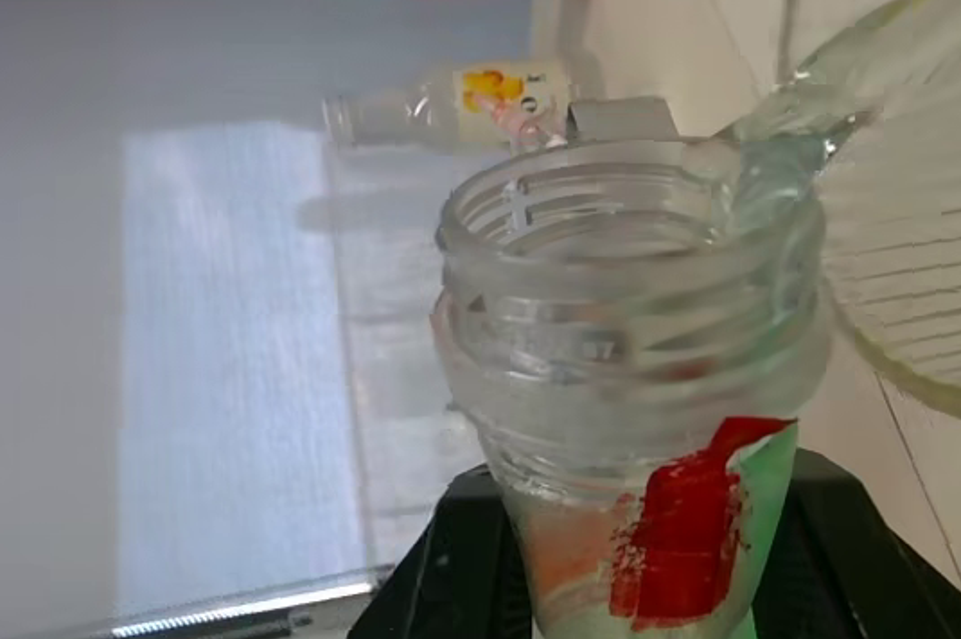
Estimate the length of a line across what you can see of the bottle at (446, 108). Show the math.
True size ≈ 17.7 cm
Edge pixels: (325, 119), (572, 97)
Size in pixels = √((572 - 325)² + (119 - 97)²) = 248 px
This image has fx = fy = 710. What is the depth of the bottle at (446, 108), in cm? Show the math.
Distance = focal length × true size / size in pixels = 710 × 17.7 / 248 = 50.7 cm
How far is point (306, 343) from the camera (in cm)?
80.7
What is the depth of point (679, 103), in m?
0.386
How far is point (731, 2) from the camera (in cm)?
30.8
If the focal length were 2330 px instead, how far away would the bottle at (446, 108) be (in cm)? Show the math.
Distance = focal length × true size / size in pixels = 2330 × 17.7 / 248 = 166.3 cm
